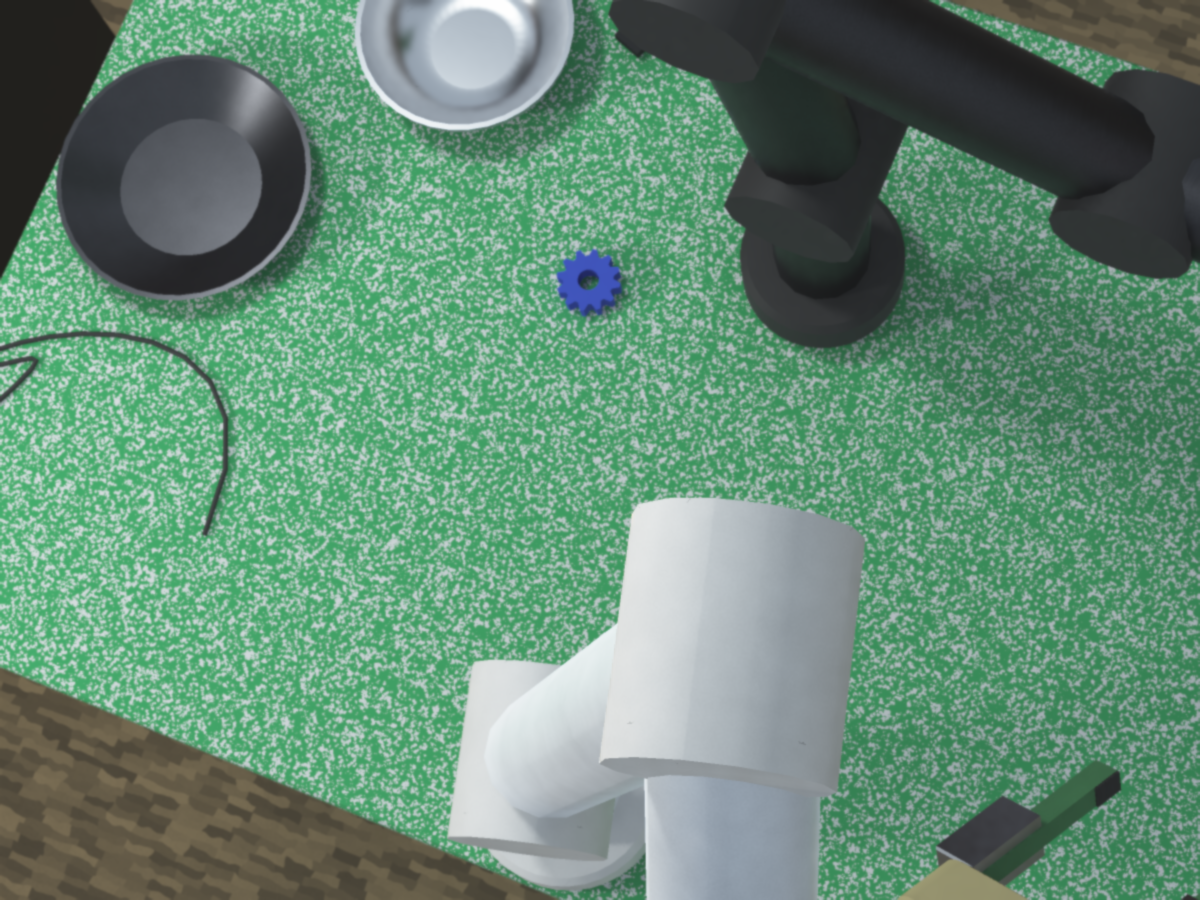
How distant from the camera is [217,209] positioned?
4.991ft

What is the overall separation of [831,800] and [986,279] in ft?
1.007

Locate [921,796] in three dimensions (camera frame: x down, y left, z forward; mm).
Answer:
(187, -173, 1402)

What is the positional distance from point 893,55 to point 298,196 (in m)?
0.473

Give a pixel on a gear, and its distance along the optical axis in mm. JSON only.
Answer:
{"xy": [582, 271], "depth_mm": 1482}

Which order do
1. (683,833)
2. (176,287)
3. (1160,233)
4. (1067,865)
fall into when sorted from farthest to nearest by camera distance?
(176,287) > (1067,865) > (1160,233) > (683,833)

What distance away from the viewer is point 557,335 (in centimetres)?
148.6

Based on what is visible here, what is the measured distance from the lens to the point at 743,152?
1.501 m

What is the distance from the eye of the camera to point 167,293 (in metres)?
1.493

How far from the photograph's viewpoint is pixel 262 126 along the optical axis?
1.524 meters

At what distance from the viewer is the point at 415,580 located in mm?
1459

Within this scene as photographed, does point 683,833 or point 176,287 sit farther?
point 176,287

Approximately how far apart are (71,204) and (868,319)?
0.468 metres

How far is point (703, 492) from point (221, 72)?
379 mm

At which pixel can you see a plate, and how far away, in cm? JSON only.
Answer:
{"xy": [183, 177], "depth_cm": 152.8}

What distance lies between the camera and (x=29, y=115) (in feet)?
7.295

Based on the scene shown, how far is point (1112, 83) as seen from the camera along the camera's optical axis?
1.241 metres

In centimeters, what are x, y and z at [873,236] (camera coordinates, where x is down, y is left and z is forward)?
(-11.9, -15.2, 144.5)

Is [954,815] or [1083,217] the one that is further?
[954,815]
